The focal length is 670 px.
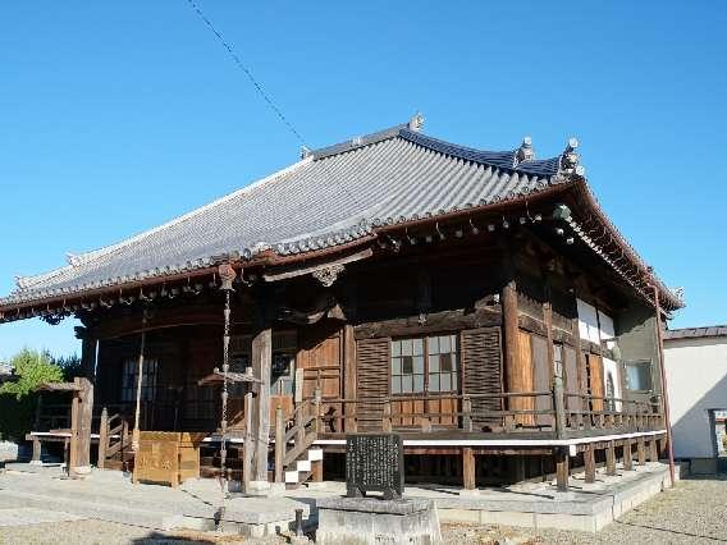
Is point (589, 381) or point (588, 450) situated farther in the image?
point (589, 381)

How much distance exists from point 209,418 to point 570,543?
955 centimetres

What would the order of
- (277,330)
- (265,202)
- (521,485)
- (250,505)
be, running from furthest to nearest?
(265,202)
(277,330)
(521,485)
(250,505)

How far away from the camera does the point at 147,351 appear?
17.3m

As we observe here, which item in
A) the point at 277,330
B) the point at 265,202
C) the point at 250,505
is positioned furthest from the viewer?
the point at 265,202

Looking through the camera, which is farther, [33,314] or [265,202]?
[265,202]

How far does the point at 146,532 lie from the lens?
9270mm

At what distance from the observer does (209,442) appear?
13931 millimetres

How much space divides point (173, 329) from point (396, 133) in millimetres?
9005

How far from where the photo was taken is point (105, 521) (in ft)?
33.3

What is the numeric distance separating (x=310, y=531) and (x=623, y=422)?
10749 mm

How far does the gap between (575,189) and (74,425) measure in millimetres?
11330

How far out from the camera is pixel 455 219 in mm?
11363

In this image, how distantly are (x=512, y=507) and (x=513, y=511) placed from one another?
0.18 ft

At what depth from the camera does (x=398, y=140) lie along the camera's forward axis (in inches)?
800

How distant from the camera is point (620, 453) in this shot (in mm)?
19159

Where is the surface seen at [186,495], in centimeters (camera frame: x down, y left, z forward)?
(380, 302, 1125)

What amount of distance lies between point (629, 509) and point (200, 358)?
9981mm

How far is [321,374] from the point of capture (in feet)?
46.1

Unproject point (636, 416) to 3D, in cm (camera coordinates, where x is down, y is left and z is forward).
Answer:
(361, -685, 1688)

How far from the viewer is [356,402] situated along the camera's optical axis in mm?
12759

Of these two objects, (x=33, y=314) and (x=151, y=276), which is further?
(x=33, y=314)

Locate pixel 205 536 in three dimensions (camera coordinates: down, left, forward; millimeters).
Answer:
(3506, 2098, 8778)
